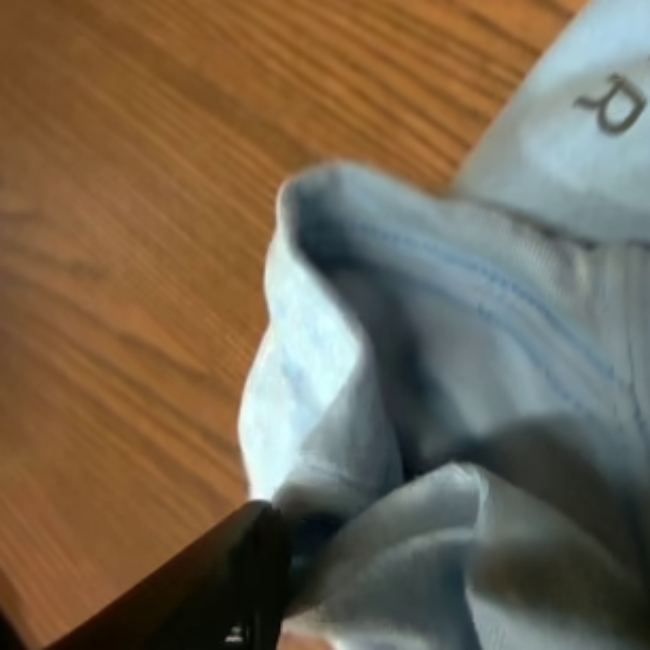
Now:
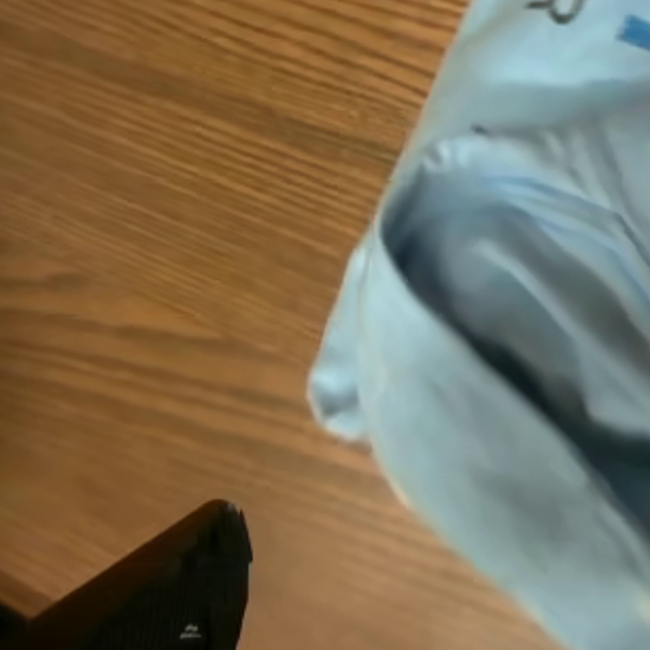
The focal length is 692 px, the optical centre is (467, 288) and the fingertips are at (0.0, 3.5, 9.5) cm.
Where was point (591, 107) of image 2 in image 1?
[635, 241]
